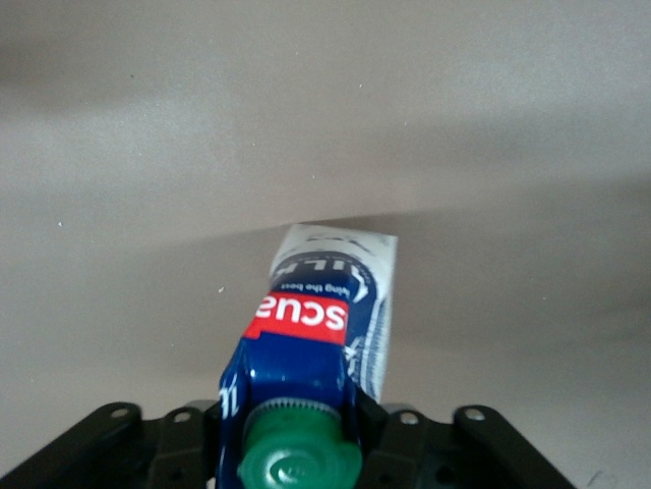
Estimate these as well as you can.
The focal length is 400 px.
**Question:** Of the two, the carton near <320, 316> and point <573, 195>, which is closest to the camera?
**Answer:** the carton near <320, 316>

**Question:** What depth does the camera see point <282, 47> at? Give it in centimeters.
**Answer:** 26.4 cm

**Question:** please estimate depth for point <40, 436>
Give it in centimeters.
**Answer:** 35.5 cm

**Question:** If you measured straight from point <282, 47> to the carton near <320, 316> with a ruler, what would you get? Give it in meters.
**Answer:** 0.206 m

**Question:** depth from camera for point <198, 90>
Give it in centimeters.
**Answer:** 27.1 cm

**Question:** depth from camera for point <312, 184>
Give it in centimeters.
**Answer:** 29.0 cm

